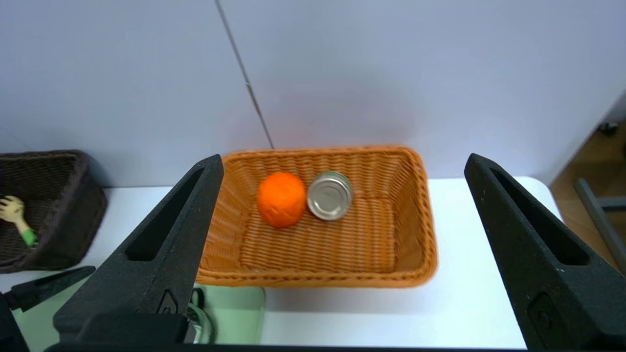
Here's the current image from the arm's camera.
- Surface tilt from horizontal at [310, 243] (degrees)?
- 2 degrees.
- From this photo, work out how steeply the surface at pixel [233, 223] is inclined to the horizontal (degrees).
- 68 degrees.
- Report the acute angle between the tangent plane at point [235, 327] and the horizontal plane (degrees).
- 2 degrees.
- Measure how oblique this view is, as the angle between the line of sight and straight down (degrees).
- 39 degrees.
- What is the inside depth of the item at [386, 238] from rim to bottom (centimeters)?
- 8 cm.
